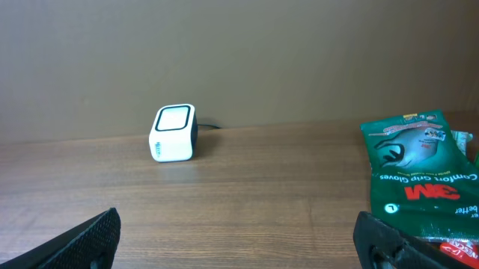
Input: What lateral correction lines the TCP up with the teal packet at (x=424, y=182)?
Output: Right by 26.6 cm.
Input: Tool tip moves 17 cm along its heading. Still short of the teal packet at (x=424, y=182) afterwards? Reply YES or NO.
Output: YES.
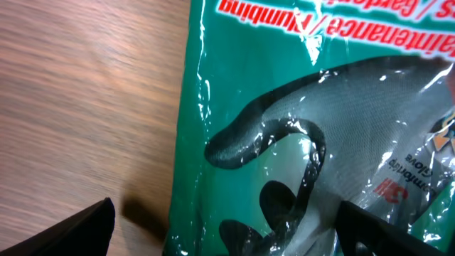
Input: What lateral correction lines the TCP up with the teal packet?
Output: Right by 3.7 cm.
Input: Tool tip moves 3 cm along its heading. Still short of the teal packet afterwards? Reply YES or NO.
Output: NO.
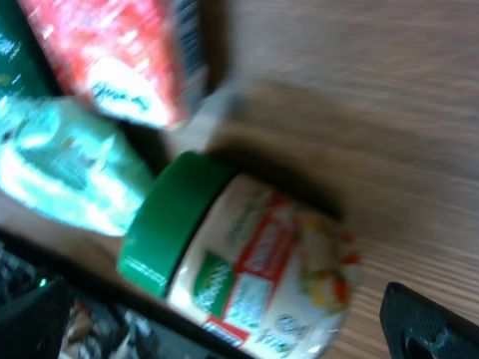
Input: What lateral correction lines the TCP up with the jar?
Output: Right by 0.8 cm.
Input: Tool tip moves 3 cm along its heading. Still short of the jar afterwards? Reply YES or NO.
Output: NO.
